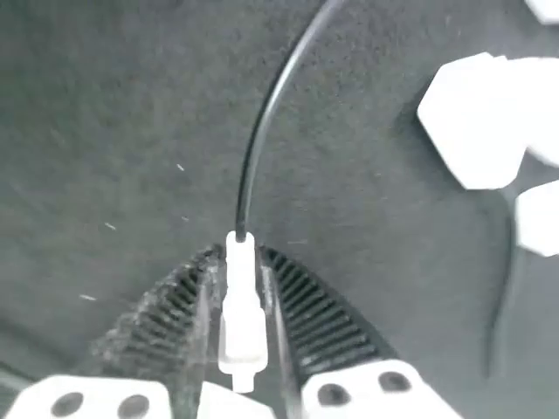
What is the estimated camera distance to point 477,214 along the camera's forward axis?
193 millimetres

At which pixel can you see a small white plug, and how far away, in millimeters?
(240,305), 120 millimeters

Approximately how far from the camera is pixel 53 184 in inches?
5.22

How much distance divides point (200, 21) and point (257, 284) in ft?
0.289

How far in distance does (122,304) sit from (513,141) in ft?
0.547

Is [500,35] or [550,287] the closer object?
[500,35]

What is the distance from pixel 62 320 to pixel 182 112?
0.088 metres

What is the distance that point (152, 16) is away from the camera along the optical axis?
127 millimetres

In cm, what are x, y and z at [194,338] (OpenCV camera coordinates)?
(-1.8, 3.1, 9.0)

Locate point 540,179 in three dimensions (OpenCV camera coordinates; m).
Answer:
(0.133, -0.012, 0.200)

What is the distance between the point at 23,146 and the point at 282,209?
9.2 centimetres

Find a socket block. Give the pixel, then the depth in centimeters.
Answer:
(476, 119), 15.0 centimeters

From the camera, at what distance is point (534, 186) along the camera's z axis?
0.200 m

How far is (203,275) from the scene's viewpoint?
111 mm

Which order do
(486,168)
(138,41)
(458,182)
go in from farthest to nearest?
(458,182), (486,168), (138,41)

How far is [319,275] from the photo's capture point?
0.574 ft

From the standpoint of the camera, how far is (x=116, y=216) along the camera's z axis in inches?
5.58

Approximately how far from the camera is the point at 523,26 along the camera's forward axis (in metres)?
0.172

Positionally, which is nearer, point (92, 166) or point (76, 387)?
point (76, 387)
